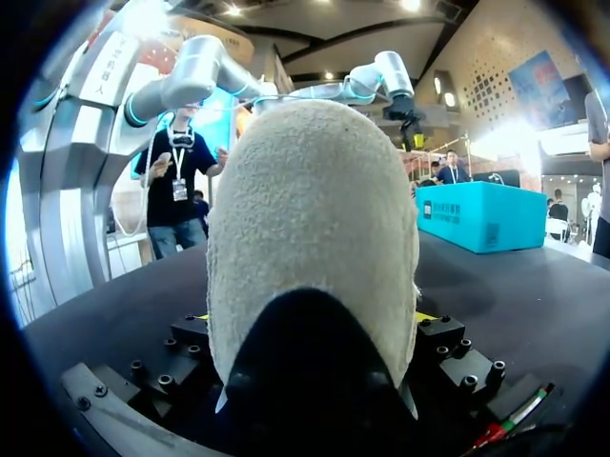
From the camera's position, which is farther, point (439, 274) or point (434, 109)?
point (434, 109)

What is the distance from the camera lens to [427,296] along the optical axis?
185 millimetres

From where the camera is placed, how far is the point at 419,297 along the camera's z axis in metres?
0.186

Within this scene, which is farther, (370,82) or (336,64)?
(336,64)

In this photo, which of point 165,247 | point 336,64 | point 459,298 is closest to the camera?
point 459,298

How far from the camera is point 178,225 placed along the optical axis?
1.038m

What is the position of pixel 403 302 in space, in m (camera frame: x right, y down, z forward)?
(0.025, 0.020, 0.054)

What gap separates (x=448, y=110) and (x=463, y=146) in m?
1.139

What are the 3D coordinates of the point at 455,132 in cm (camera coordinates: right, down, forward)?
(398.1, -296.3, 430.2)

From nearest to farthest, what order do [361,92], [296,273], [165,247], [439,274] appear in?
[296,273] < [439,274] < [361,92] < [165,247]

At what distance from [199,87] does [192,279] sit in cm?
41.0

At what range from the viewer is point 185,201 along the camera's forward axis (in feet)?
3.369

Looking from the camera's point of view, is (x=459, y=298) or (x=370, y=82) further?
(x=370, y=82)

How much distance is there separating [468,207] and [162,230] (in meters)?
1.408

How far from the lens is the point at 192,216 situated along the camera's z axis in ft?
3.644

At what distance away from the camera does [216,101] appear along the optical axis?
118.1cm

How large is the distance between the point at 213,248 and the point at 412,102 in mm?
695

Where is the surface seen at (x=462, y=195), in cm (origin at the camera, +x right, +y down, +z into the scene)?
(31.0, -8.3, 34.5)

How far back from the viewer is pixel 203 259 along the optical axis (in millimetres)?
338

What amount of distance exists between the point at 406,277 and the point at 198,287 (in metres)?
0.247

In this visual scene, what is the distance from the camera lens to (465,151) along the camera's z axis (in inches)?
168.77

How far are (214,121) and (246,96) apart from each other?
98.8cm

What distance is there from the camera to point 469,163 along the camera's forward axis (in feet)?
14.243
